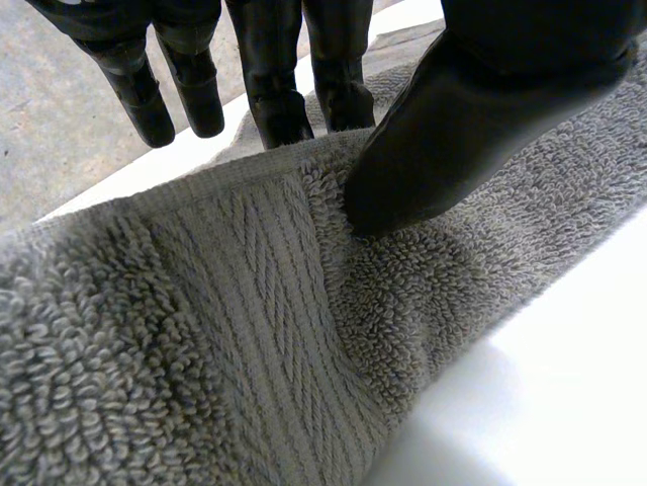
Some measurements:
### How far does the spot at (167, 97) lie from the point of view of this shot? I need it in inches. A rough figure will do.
27in.

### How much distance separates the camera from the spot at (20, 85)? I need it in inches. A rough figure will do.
22in.

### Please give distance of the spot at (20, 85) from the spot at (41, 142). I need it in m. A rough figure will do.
0.08m.

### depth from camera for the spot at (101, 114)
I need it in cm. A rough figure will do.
63cm.

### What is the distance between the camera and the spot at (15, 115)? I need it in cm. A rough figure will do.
57cm.

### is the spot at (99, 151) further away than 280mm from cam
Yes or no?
Yes.

